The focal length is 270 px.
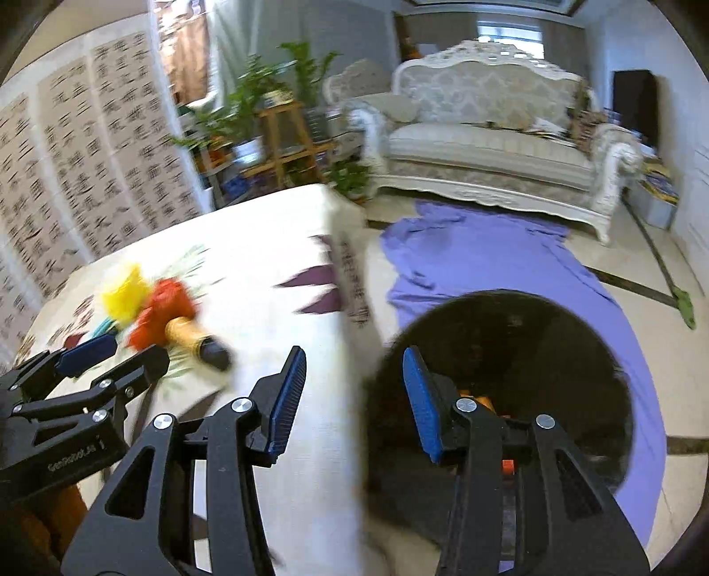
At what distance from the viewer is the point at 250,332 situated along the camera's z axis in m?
0.20

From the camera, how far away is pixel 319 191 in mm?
404

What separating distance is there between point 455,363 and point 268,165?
131.7 cm

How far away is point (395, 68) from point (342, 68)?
61.45 inches

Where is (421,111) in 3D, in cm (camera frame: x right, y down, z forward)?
(51.0, -135.9, 177.8)

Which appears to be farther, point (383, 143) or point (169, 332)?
point (383, 143)

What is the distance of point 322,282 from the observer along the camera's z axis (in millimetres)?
234

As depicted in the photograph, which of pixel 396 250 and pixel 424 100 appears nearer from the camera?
pixel 396 250

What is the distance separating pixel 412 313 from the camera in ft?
3.33

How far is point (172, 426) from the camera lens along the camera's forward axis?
0.06 m

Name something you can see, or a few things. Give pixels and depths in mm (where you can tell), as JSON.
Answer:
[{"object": "black trash bin", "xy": [501, 354], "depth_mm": 313}, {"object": "pale sofa", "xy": [487, 137], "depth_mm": 1224}, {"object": "can", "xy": [195, 338], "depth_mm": 176}, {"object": "calligraphy screen", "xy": [88, 155]}, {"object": "wooden plant stand", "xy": [283, 137], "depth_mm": 1254}, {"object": "purple cloth", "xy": [478, 262], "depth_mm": 1159}]

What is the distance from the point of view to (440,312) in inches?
11.16

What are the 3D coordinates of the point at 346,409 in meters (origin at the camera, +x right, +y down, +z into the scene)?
(-0.006, 0.072, 0.148)

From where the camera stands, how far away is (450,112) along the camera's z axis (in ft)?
5.44

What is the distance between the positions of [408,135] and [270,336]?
159.3 centimetres

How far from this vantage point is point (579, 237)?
1184mm

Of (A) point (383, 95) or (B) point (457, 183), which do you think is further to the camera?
(A) point (383, 95)

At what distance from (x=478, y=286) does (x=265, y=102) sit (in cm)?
137.9
